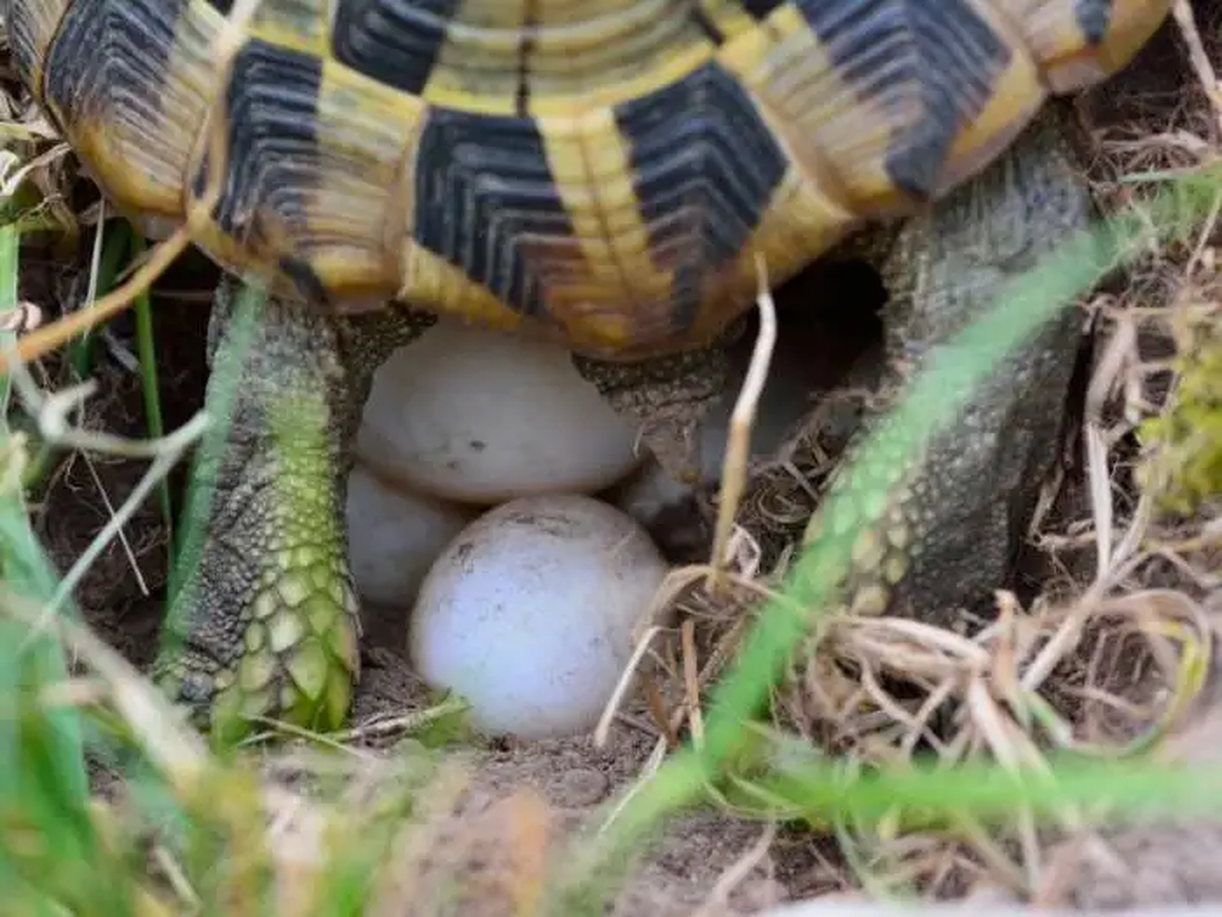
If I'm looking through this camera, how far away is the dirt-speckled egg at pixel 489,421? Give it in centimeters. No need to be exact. 32 centimeters
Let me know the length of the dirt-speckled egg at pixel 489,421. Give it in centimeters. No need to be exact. 3 centimeters
